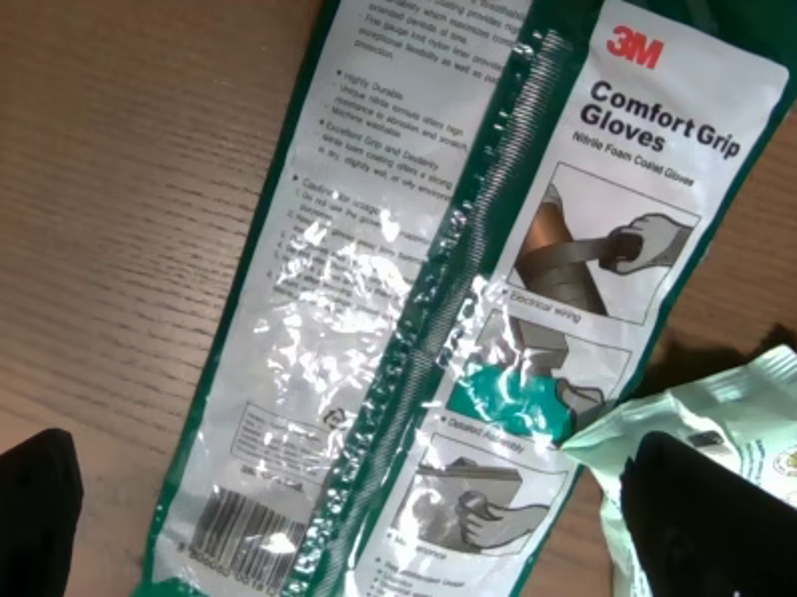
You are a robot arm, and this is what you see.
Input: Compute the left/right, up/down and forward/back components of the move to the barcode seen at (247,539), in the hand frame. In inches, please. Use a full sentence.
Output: The arm brings its fingertips to the barcode seen at (247,539) by translating the gripper 1.4 inches left, 5.2 inches down and 3.7 inches forward.
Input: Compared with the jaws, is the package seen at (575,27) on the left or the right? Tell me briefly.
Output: The package seen at (575,27) lies to the gripper's right.
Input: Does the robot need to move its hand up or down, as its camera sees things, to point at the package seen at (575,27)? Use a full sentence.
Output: To be aimed dead at the package seen at (575,27), I should move in my camera view up.
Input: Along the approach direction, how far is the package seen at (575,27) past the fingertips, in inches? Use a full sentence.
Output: In the pointing direction, the distance still to close between the jaws and the package seen at (575,27) is 4.8 inches.
